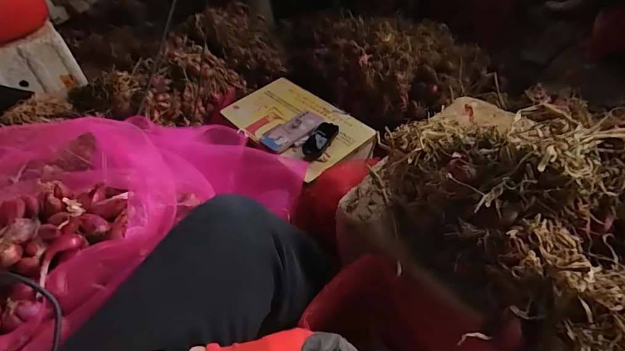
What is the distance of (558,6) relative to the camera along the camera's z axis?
6.101ft

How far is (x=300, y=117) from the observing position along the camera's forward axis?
987 mm

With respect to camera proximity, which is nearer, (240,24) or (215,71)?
(215,71)

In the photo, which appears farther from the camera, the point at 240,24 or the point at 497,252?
the point at 240,24

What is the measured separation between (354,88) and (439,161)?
27.43 inches

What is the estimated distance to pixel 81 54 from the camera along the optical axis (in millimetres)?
1969

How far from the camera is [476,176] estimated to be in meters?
0.492

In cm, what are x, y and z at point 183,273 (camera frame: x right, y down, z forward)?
(-13.8, 10.4, 39.9)

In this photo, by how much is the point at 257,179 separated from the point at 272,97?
337 millimetres

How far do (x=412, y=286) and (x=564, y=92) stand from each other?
0.706 meters

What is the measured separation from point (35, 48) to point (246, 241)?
1468 mm

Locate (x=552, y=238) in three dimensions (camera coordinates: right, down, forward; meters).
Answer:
(0.270, 0.071, 0.420)

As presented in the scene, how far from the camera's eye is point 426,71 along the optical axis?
105.8cm

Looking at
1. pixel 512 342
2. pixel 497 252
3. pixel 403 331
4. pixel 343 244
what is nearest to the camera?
pixel 512 342

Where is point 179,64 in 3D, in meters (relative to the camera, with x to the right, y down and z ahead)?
(-0.408, -0.341, 1.147)

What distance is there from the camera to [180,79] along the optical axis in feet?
3.686

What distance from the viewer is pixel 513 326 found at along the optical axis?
40.5 cm

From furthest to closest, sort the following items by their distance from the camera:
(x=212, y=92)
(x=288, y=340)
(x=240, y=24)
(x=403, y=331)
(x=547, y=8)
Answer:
(x=547, y=8), (x=240, y=24), (x=212, y=92), (x=403, y=331), (x=288, y=340)

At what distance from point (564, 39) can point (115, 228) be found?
6.933ft

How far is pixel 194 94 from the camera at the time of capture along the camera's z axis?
1111 millimetres

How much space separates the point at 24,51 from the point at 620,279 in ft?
5.893

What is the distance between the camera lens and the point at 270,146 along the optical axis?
946 mm

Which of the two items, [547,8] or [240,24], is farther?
[547,8]
